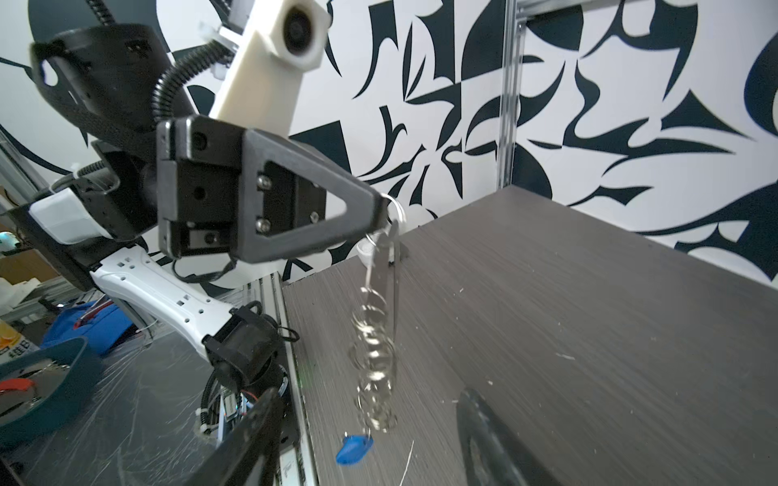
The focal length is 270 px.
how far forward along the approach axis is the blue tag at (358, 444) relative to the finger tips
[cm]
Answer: 14.8 cm
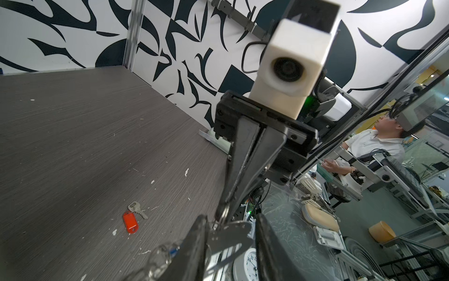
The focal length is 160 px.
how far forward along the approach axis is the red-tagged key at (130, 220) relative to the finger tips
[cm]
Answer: 17.6 cm
